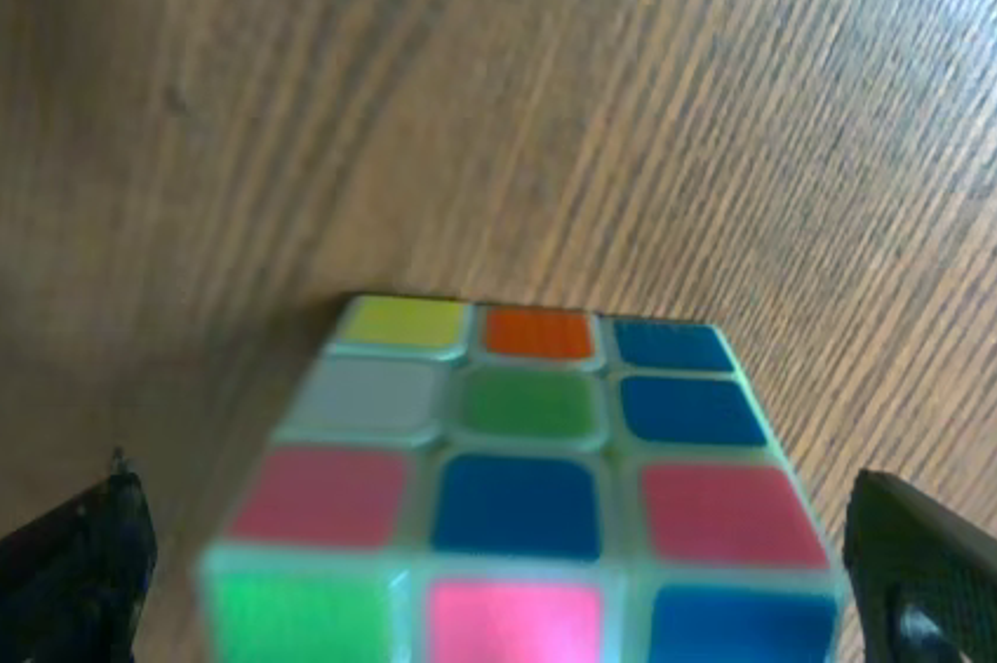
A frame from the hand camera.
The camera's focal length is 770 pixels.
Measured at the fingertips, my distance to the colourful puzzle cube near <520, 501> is 25 millimeters.
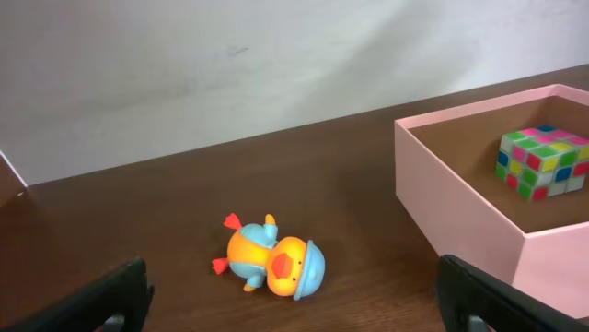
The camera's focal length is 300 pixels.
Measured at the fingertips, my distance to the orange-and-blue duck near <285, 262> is 181 millimeters.
